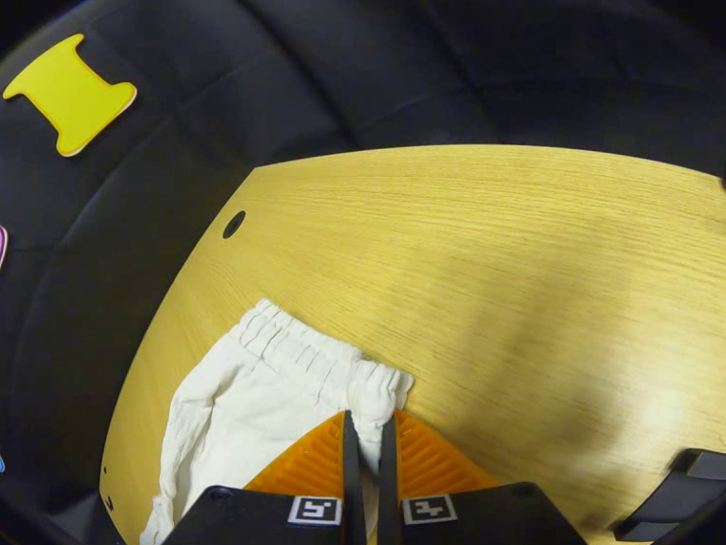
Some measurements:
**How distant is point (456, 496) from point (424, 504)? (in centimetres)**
0.9 centimetres

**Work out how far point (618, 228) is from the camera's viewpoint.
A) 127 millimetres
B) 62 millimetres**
A

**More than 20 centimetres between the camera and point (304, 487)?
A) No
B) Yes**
A

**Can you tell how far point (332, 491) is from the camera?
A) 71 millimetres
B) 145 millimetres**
A

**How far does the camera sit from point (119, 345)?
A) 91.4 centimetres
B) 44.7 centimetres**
B

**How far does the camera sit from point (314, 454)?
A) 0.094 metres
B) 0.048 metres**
A

